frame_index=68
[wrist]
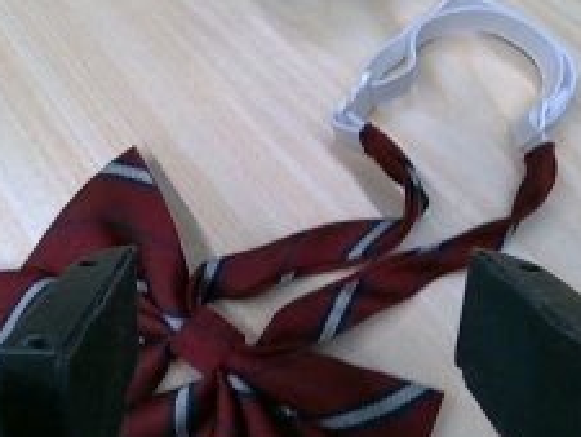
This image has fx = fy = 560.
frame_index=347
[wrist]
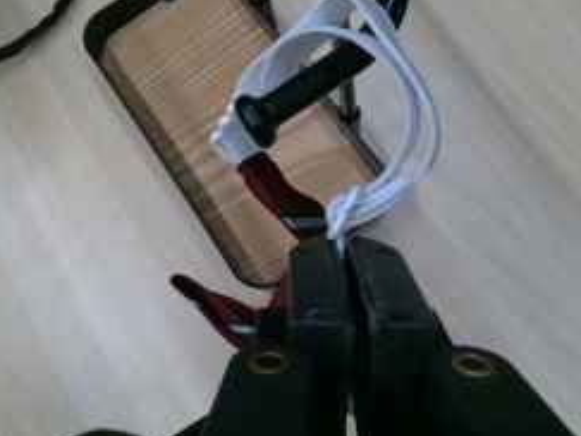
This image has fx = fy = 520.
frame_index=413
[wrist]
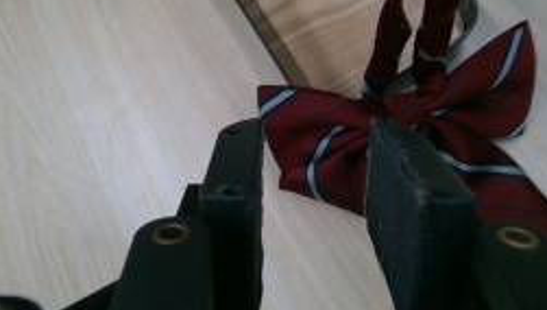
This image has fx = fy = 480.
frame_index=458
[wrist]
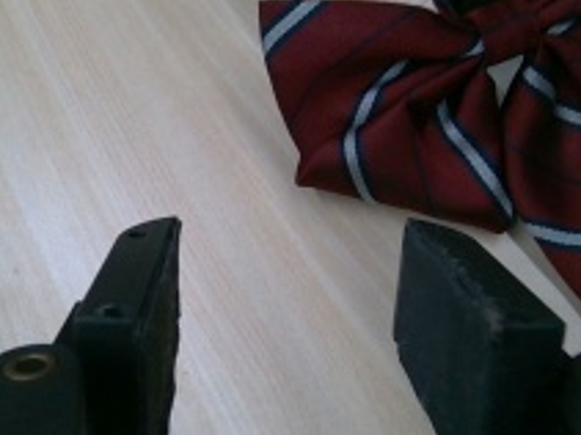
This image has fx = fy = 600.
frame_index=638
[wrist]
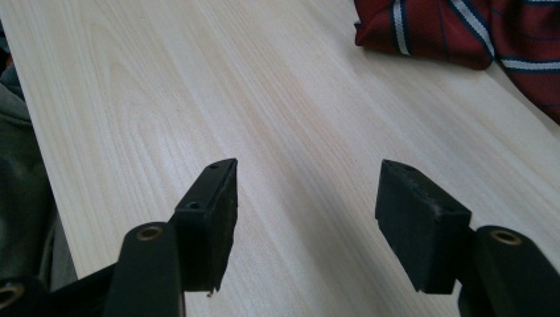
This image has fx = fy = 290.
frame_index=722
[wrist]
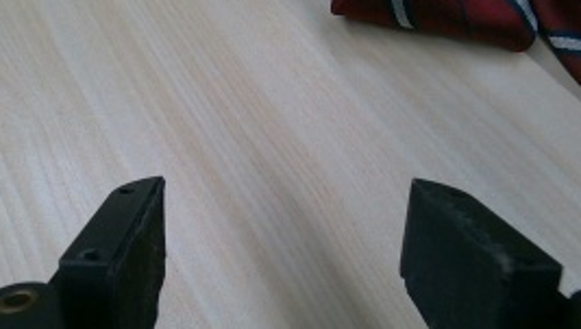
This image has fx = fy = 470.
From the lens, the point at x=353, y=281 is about 5.9 inches away.
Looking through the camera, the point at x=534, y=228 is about 6.0 inches away.
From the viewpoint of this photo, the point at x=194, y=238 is 6.2 inches away.
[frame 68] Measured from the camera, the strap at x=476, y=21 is 7.7 inches away.
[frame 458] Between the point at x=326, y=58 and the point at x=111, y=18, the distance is 4.3 inches.
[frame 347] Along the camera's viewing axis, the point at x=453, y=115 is 12.4 inches out.
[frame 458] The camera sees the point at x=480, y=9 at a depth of 6.8 inches.
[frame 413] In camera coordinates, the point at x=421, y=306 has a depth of 3.0 inches.
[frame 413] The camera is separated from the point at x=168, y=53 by 11.2 inches.
